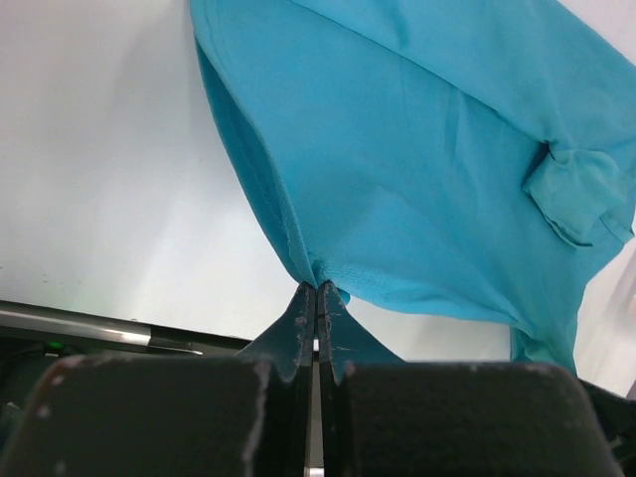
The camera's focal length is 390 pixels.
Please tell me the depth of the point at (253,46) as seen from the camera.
Approximately 25.0 cm.
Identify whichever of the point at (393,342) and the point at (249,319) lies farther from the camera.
The point at (393,342).
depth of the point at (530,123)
Approximately 36.8 cm.
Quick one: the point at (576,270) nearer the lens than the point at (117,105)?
No.
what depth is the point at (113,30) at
Approximately 22.0 cm.
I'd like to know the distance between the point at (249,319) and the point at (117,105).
Approximately 18.0 cm.
